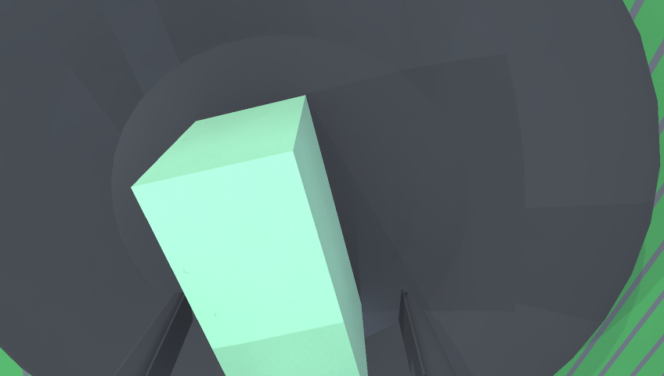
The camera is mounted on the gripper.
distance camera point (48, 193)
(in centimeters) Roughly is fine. 13 centimeters.
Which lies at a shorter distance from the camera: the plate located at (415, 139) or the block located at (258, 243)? The block.
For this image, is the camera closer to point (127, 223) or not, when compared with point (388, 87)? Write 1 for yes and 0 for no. 0
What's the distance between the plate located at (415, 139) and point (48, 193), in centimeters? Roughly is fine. 11 centimeters.
